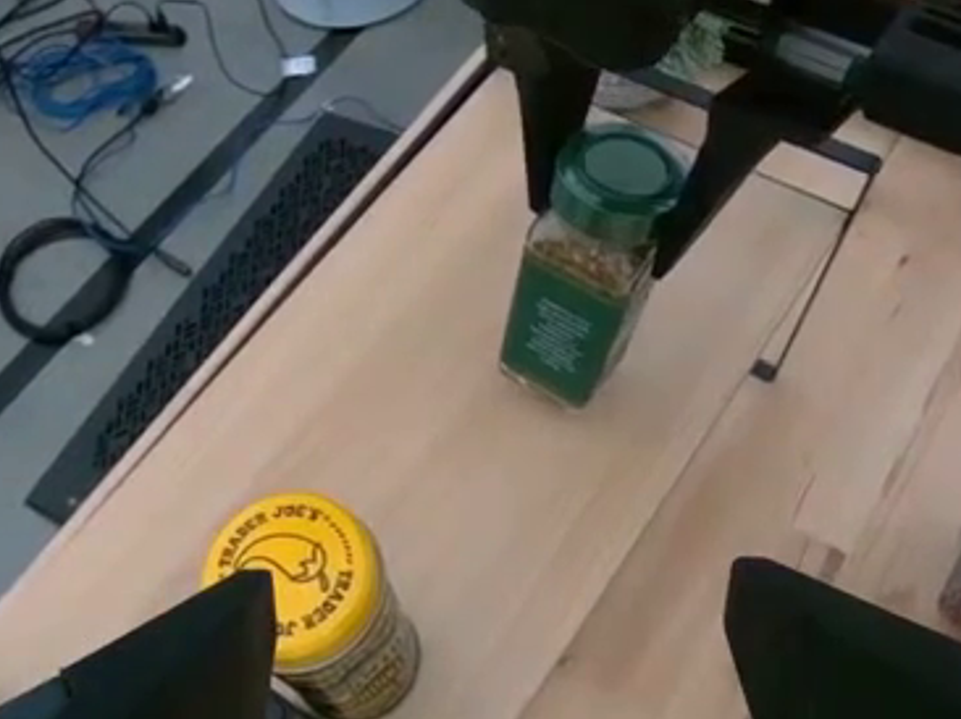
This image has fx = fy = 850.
<question>How far should the jaws open to grab the green-lidded jar at (584, 282)? No need to be exact.</question>
<answer>Approx. 2 inches</answer>
<question>Which is further into the scene, the green-lidded jar at (584, 282) or the yellow-lidded jar at (350, 652)?</question>
<answer>The green-lidded jar</answer>
<question>Kindly provide the distance between the yellow-lidded jar at (350, 652) and the green-lidded jar at (584, 282). No need to be exact.</question>
<answer>Approx. 6 inches</answer>
